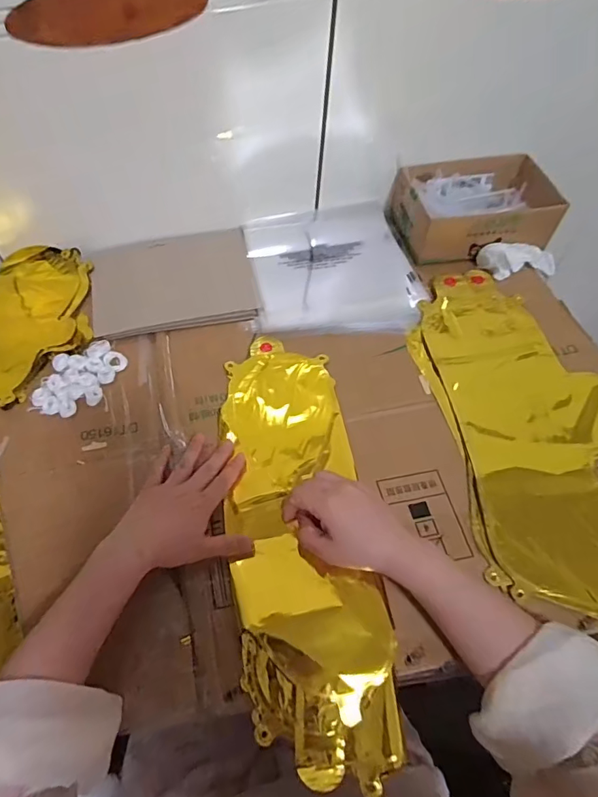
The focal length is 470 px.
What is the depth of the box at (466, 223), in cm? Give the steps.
Endpoints: (387, 221), (567, 201)
True size ≈ 25.2 cm
Size in the image = √((567 - 387)² + (221 - 201)²) = 181 px
Depth = focal length · true size / size in the image = 470 · 25.2 / 181 = 65.4 cm
